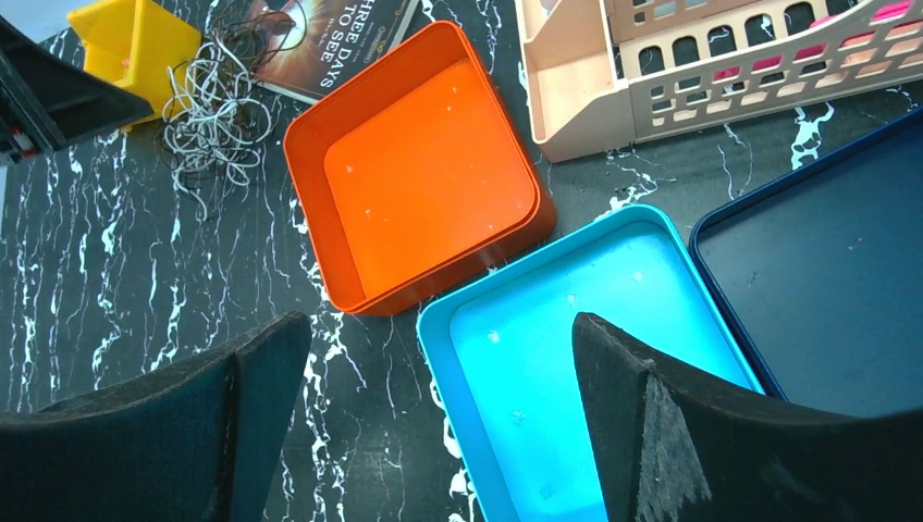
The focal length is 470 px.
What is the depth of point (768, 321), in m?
0.301
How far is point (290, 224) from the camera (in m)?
0.475
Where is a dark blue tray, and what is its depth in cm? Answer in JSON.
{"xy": [809, 249], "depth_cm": 29.7}
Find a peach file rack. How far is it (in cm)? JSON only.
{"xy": [598, 111], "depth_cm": 29.8}
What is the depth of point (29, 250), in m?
0.660
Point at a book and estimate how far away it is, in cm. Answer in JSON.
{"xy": [347, 32], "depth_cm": 46.7}
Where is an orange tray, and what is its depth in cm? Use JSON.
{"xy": [425, 198], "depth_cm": 41.5}
